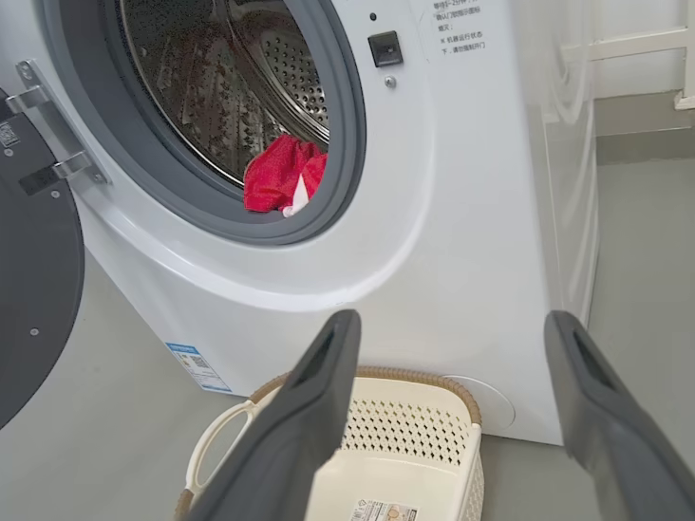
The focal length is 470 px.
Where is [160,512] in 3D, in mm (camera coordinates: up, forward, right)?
(-328, 659, -237)

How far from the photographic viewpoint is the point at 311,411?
7.8 centimetres

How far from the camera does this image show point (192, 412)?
799 millimetres

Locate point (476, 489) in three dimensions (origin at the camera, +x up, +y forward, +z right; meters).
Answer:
(-0.203, 0.402, 0.113)

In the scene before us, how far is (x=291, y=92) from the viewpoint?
746 millimetres

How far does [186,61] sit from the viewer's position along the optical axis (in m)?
0.613

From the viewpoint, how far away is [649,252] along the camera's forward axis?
68.4 centimetres

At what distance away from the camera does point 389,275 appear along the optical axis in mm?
433

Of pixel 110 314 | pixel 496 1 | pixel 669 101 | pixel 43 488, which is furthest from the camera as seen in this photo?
pixel 110 314

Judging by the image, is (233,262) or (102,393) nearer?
(233,262)

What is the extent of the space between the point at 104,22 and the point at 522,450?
0.627 meters

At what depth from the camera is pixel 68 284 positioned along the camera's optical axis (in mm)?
565

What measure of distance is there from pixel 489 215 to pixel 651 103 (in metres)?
0.898

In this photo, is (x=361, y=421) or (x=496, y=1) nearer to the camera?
(x=496, y=1)

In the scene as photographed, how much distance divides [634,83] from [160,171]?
39.85 inches

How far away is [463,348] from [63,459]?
0.718 m

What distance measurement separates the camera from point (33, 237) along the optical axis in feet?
1.744

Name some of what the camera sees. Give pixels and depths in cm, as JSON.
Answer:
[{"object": "cream basket", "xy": [381, 476], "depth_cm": 55.7}, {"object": "white washing machine", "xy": [457, 220], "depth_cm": 35.8}]
